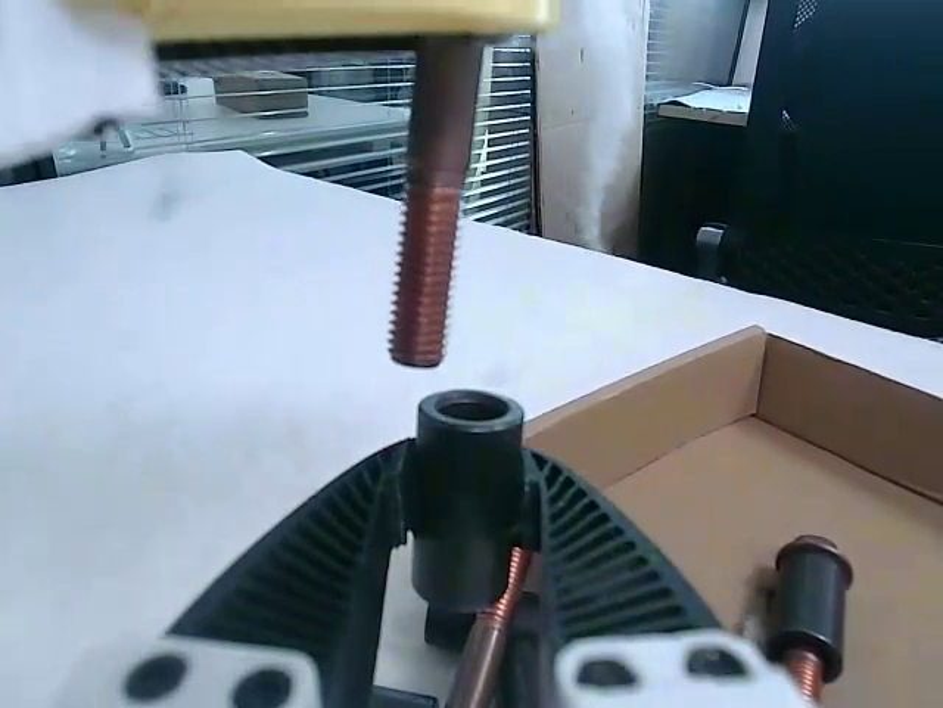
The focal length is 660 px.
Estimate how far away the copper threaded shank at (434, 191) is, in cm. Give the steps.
True span ≈ 4.5 cm
Edge pixels: (416, 366), (451, 38)
Span in the image = √((451 - 416)² + (366 - 38)²) = 330 px
Distance = focal length · true span / span in the image = 660 · 4.5 / 330 = 9.0 cm
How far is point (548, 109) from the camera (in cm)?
104.6
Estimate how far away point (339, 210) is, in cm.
54.2
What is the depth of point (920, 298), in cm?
65.4
